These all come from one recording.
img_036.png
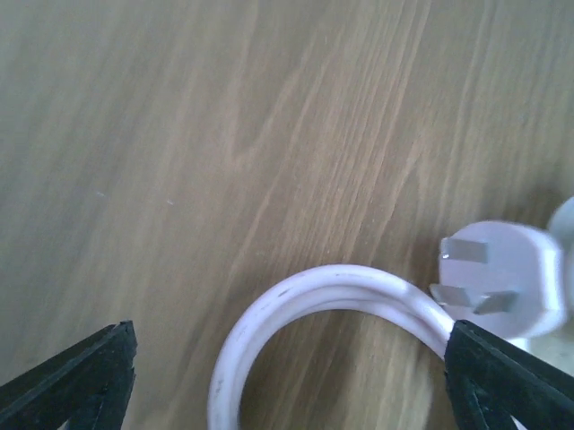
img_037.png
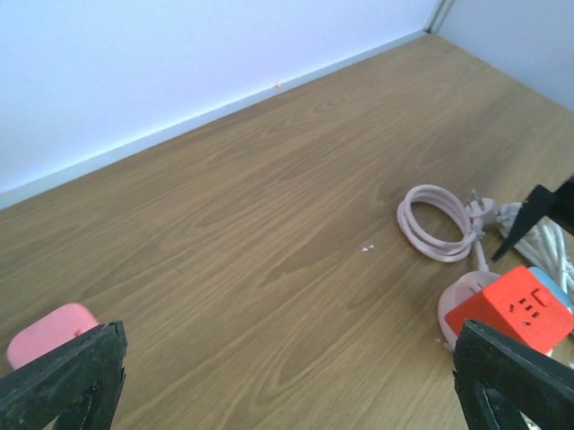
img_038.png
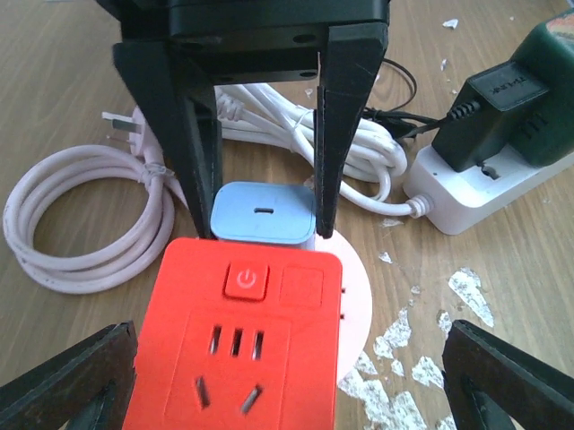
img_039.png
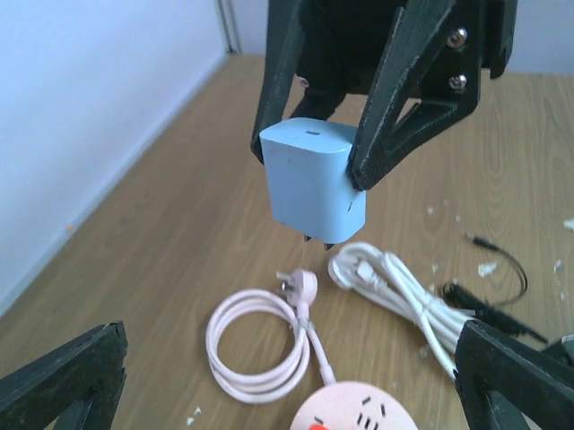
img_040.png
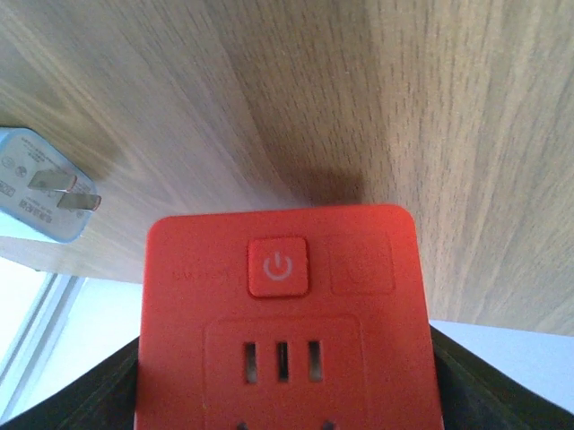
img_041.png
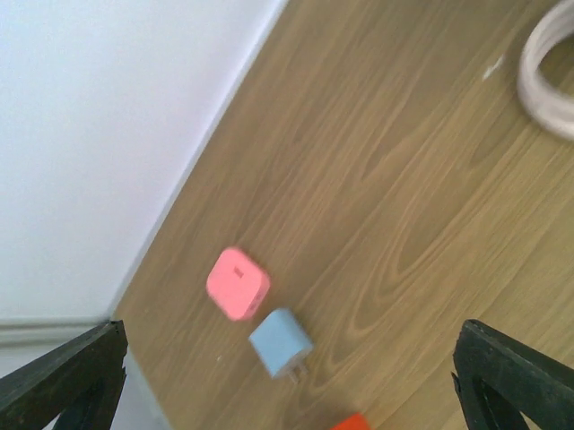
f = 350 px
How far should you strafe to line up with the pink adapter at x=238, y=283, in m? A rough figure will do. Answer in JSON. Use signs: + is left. {"left_m": 0.05}
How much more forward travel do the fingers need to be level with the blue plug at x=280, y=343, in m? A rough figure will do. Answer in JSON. {"answer_m": 0.15}
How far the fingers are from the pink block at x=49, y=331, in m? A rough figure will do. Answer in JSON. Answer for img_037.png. {"answer_m": 0.25}
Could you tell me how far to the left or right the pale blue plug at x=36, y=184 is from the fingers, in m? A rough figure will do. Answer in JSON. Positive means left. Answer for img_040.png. {"left_m": 0.08}
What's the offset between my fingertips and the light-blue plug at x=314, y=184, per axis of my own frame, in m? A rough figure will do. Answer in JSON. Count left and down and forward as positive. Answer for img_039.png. {"left_m": -0.01, "down_m": -0.03, "forward_m": 0.06}
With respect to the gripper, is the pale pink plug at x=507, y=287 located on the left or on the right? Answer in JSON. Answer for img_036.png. {"answer": "right"}
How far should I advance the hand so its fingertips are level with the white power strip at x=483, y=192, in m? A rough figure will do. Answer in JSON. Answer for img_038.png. {"answer_m": 0.11}
